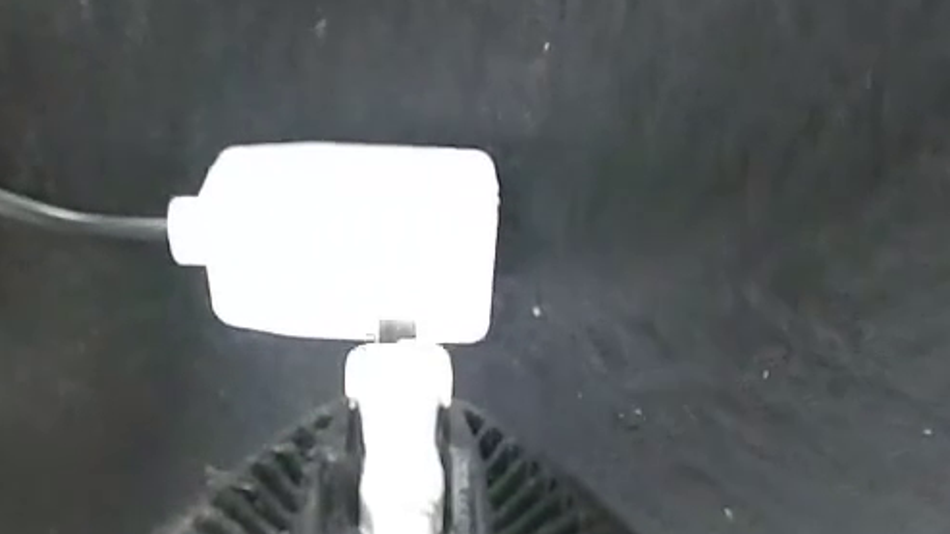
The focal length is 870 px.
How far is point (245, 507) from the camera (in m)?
0.105
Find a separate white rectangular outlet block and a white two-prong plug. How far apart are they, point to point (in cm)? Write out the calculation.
Separate white rectangular outlet block: pixel (353, 236), depth ≈ 14.1 cm
White two-prong plug: pixel (403, 496), depth ≈ 12.1 cm
Difference in the image plane ≈ 3.9 cm
Depth difference = 14.1 - 12.1 = 2.0 cm
Total distance = √(difference in the image plane² + depth difference²) = √(3.9² + 2.0²) = 4.4 cm
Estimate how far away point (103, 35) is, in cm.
14.3
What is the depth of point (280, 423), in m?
0.188
